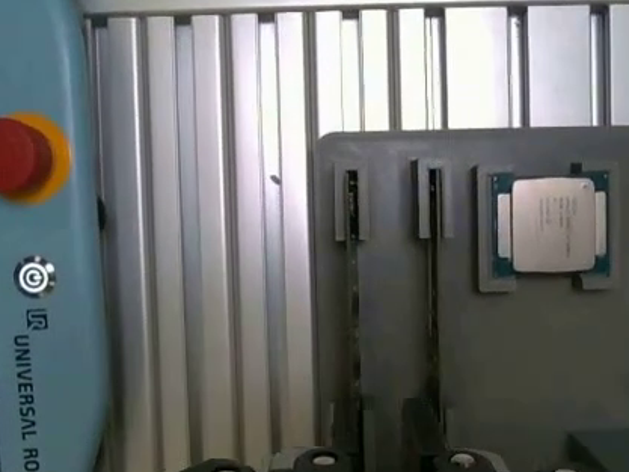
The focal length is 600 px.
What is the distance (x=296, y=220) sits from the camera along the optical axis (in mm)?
282

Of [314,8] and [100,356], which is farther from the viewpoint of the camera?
[314,8]

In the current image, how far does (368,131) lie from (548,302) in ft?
0.379

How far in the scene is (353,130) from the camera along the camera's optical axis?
0.926 ft

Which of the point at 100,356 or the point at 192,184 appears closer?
the point at 100,356

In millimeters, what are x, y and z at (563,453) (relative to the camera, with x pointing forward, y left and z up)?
(276, -118, -103)

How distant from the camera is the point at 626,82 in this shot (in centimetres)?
27.5

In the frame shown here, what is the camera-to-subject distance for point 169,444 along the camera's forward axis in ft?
0.944

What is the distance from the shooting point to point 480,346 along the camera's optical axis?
275mm

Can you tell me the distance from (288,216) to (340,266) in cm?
3.4

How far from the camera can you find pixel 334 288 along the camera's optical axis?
280 millimetres

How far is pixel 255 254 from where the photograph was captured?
0.284 m

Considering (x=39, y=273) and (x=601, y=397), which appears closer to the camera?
(x=39, y=273)

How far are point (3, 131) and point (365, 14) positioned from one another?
0.538 ft

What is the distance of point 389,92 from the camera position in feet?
0.919

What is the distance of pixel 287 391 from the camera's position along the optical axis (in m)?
0.286

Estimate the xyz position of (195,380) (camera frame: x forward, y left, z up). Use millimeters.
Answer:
(287, 57, -70)

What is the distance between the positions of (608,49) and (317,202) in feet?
0.514

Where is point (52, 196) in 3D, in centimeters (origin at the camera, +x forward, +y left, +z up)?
(24.5, 10.7, 1.6)

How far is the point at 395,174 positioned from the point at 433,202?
29mm
